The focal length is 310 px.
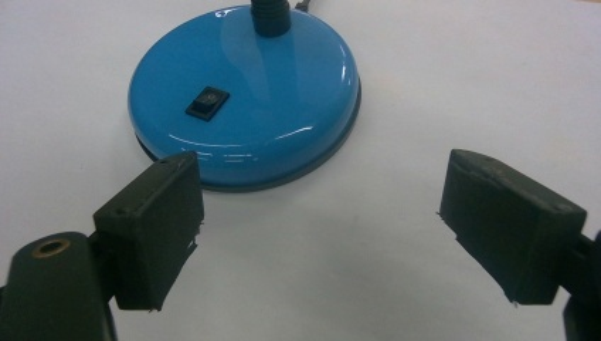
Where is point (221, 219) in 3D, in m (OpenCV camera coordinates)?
(-0.039, 0.024, 0.156)

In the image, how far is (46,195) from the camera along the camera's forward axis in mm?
167

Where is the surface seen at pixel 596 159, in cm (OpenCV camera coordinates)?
(16.2, -0.6, 16.7)

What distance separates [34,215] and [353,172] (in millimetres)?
171

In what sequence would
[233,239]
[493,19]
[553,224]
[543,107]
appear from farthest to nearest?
[493,19] > [543,107] > [233,239] > [553,224]

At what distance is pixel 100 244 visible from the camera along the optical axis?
0.219 ft

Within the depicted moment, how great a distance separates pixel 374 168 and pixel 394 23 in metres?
0.135

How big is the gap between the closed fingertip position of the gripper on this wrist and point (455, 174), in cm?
4.4

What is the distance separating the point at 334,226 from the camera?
6.00 inches

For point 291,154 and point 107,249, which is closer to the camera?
point 107,249

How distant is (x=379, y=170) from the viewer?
16.9 cm

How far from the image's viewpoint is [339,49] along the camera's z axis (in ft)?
0.613

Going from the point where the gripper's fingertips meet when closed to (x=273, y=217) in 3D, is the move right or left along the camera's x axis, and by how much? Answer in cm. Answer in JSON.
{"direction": "left", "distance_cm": 2.2}

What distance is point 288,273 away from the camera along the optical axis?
141mm

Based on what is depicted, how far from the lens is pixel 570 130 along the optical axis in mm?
178

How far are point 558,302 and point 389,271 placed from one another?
0.229 ft

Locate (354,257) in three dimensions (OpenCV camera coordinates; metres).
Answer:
(0.026, 0.040, 0.144)

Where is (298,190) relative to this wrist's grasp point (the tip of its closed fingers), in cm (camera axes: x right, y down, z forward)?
(-0.9, 0.2, 5.2)

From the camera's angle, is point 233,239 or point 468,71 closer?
point 233,239

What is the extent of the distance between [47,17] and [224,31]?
0.595ft

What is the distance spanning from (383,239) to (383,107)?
8.6 centimetres

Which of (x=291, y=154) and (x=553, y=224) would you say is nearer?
(x=553, y=224)

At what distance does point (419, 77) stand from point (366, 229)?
116 millimetres

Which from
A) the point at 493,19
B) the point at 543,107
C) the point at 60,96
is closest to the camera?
the point at 543,107

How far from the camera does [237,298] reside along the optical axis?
13.6 centimetres

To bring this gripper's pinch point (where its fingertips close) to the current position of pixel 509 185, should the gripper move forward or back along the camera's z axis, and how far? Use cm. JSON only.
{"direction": "back", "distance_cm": 3.8}

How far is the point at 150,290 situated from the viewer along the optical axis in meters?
0.070
